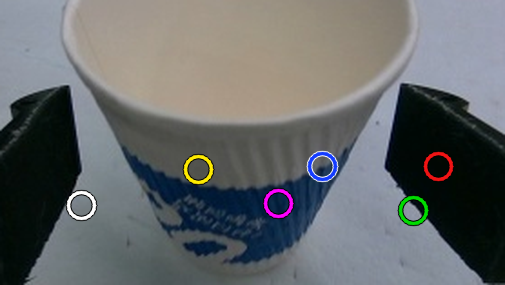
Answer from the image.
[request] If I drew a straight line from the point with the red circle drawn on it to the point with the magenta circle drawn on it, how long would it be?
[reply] 3.6 centimetres
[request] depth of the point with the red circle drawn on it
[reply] 9.2 centimetres
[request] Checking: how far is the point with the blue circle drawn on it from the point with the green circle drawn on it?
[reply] 9.7 centimetres
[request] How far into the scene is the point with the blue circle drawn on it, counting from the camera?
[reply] 7.9 centimetres
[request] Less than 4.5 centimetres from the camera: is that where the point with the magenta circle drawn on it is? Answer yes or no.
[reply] No
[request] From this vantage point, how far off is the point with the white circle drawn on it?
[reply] 15.3 centimetres
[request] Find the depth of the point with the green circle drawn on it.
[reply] 16.1 centimetres
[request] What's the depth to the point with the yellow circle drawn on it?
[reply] 7.6 centimetres
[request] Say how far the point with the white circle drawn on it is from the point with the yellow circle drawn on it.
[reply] 9.9 centimetres
